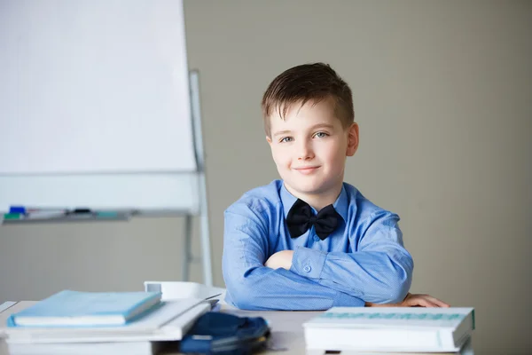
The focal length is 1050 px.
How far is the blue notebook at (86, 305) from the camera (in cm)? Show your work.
Edge pixels: (12, 317), (160, 293)
Actual size parallel to the image plane ≈ 19.8 cm
Size in pixels = √((160 − 12)² + (317 − 293)²) = 150 px
Depth = focal length × actual size / size in pixels = 1050 × 19.8 / 150 = 138.6 cm
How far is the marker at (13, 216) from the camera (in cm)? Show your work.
Edge pixels: (3, 216), (21, 216)
Actual size parallel to the image plane ≈ 4.1 cm
Size in pixels = 21 − 3 = 18 px
Depth = focal length × actual size / size in pixels = 1050 × 4.1 / 18 = 239.2 cm
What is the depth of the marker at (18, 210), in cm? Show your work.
Edge pixels: (9, 209), (26, 210)
Actual size parallel to the image plane ≈ 4.0 cm
Size in pixels = √((26 − 9)² + (210 − 209)²) = 17 px
Depth = focal length × actual size / size in pixels = 1050 × 4.0 / 17 = 247.1 cm
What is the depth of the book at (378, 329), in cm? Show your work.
Edge pixels: (304, 329), (474, 329)
Actual size parallel to the image plane ≈ 21.8 cm
Size in pixels = 474 − 304 = 170 px
Depth = focal length × actual size / size in pixels = 1050 × 21.8 / 170 = 134.6 cm
